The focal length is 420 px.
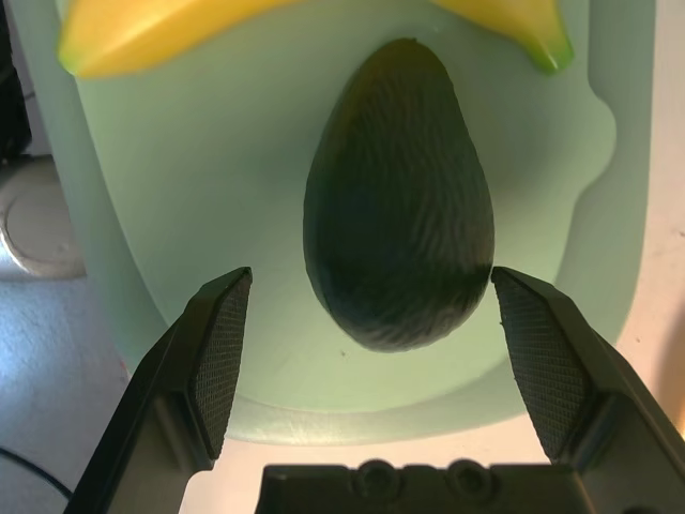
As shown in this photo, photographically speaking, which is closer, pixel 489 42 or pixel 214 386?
pixel 214 386

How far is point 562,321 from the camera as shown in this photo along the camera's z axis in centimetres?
9.0

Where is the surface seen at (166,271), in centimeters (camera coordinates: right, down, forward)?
(-6.8, 0.6, 16.9)

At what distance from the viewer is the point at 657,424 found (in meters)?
0.068

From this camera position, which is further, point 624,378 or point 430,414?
point 430,414

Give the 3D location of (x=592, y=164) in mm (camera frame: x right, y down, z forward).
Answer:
(86, -31, 141)

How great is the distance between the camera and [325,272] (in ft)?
0.365

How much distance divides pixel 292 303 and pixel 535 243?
3.73 inches

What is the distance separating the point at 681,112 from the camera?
13.4 centimetres

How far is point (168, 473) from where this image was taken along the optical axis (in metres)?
0.081

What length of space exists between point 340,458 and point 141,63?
7.02 inches

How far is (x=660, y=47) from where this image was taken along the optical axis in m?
0.135

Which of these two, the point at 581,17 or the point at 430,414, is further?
the point at 430,414

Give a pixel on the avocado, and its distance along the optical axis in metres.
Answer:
[397,251], 0.102 metres

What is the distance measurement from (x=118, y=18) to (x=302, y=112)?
63 mm

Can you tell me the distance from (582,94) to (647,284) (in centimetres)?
7.5

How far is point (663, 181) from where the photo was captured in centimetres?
14.0

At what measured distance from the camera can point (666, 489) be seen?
0.215 feet
